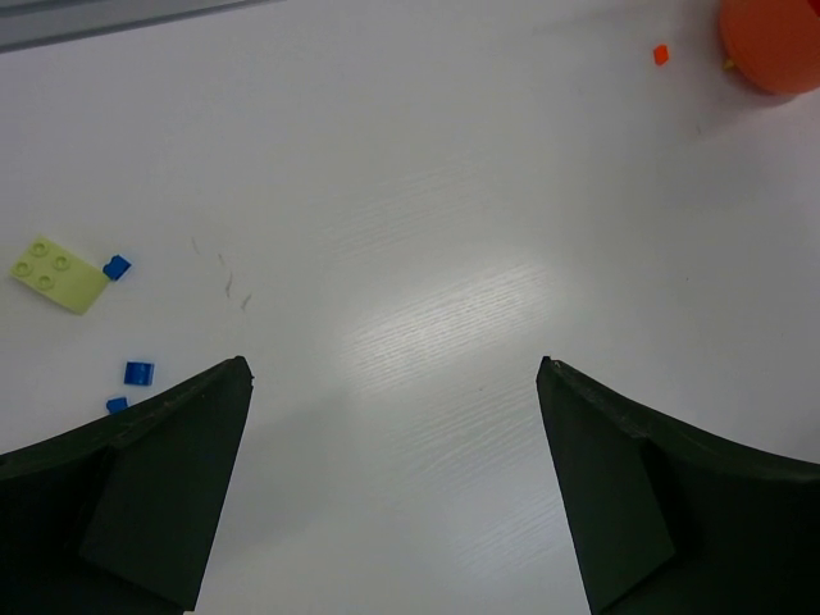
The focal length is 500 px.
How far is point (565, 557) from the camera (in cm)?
40.4
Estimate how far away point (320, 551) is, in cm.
36.2
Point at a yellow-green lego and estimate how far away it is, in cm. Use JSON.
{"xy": [46, 268], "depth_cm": 33.1}
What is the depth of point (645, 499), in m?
0.081
